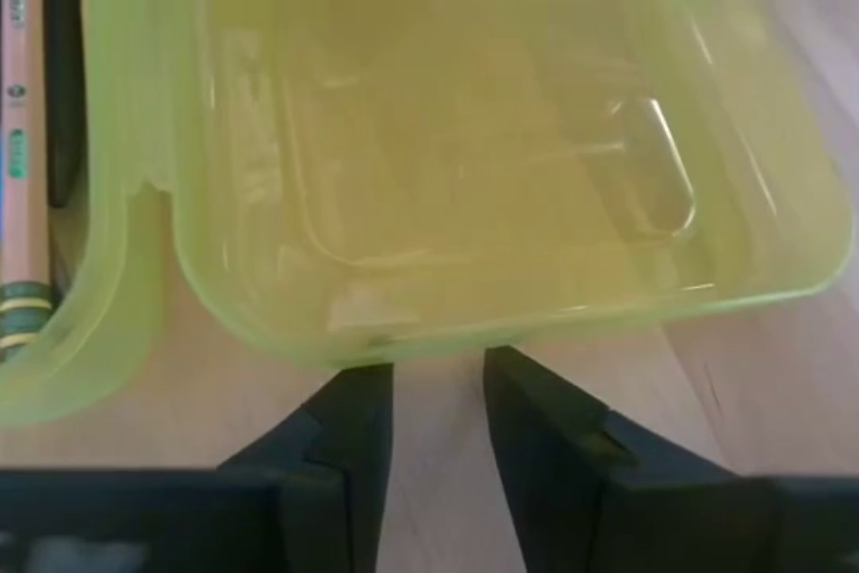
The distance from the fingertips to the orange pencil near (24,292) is 8.8 cm.
